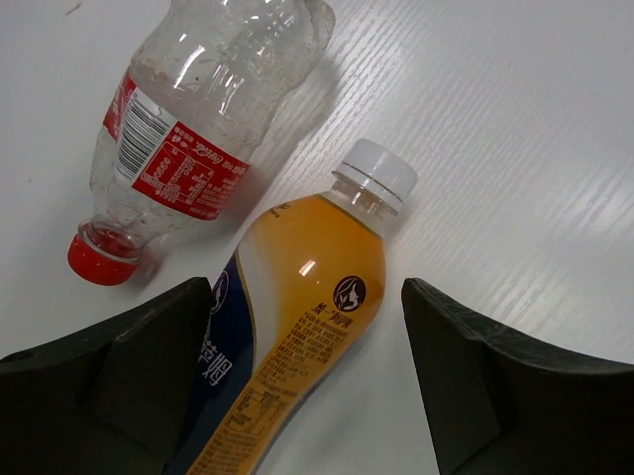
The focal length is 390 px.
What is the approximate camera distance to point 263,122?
15.8 centimetres

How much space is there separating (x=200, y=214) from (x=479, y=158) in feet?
0.42

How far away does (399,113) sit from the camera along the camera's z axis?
7.22 inches

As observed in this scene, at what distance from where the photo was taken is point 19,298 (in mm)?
208

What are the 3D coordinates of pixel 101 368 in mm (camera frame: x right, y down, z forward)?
(-44, 25, 77)

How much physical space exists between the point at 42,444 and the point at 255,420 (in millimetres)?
87

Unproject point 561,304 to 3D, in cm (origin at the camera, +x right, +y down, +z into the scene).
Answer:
(11.3, 2.9, 18.0)

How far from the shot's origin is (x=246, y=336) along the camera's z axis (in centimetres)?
13.5

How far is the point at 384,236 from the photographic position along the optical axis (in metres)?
0.19

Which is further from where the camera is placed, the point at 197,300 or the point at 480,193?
the point at 480,193

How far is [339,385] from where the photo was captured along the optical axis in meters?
0.19

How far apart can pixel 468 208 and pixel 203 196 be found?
12.0 centimetres

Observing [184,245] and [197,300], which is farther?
[184,245]

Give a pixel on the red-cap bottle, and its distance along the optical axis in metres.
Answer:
[199,130], 0.140 metres

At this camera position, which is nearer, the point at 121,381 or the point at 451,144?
the point at 121,381

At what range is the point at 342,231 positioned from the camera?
0.14 metres

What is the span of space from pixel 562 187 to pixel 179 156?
0.17 m

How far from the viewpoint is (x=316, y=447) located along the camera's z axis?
0.20 m
